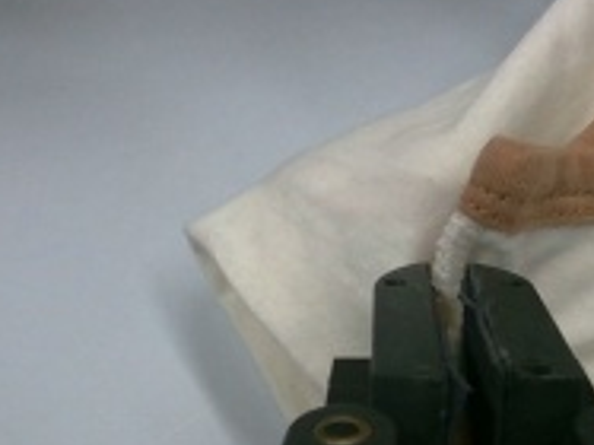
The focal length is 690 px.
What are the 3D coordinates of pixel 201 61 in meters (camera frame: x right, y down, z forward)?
(-0.024, -0.042, 0.192)

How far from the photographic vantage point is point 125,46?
0.20 m

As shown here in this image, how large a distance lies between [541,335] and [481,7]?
0.13m

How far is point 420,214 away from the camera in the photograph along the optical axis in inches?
5.06

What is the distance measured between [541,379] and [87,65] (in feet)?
0.53

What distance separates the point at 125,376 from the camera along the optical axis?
144mm

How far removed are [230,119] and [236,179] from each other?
0.02m

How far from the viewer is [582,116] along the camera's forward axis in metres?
0.16

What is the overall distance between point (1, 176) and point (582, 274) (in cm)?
13.9

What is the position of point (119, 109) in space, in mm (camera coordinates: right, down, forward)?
(-44, -28, 187)

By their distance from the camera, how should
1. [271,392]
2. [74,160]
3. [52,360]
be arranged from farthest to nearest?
[74,160]
[52,360]
[271,392]

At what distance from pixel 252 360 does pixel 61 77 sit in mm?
106

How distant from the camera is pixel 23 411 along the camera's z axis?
0.471 feet

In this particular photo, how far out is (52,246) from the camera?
0.17 meters

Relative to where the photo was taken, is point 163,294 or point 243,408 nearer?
point 243,408

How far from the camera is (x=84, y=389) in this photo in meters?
0.14

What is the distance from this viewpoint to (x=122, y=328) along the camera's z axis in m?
0.15

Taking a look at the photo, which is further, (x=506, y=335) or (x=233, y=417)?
(x=233, y=417)

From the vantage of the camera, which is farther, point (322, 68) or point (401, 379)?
point (322, 68)

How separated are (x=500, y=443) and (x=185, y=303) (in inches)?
3.51

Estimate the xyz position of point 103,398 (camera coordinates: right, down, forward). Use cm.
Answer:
(-3.8, 3.6, 14.2)

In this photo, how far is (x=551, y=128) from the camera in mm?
159

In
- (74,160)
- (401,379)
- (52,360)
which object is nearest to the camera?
(401,379)
